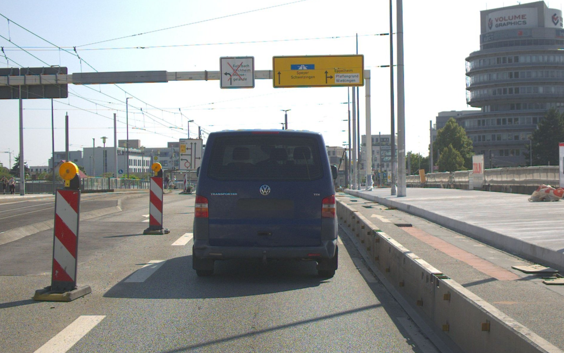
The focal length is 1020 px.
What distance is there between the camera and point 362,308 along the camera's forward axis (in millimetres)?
10672

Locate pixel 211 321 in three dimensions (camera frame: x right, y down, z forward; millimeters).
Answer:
(-685, 1388, 9848)

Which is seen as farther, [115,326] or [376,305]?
[376,305]

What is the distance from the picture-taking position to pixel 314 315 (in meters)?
10.2

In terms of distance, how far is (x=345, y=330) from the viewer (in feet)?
30.5

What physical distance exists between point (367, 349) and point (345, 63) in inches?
2250

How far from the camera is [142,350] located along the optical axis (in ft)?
27.3

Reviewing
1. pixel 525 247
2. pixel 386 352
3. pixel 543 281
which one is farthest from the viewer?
pixel 525 247

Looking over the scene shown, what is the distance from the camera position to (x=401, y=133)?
47758 mm

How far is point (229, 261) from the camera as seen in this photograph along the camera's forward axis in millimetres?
12265

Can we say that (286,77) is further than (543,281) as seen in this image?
Yes

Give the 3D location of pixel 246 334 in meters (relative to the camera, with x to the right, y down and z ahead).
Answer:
(-0.32, 1.39, 9.04)

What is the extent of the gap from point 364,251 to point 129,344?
925 cm

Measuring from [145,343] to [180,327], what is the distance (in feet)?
2.69

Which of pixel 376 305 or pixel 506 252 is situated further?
pixel 506 252

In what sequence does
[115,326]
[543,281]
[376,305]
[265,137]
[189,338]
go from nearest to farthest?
[189,338] → [115,326] → [376,305] → [265,137] → [543,281]

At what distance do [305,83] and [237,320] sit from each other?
182ft

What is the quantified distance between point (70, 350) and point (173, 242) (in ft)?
35.8

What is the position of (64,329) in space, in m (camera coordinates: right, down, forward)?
(-1.99, 1.38, 9.31)

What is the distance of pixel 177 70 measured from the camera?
6527 centimetres

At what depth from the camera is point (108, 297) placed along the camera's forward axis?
1140cm

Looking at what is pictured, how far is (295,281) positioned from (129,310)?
10.3ft

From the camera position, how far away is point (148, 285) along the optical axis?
41.1 ft
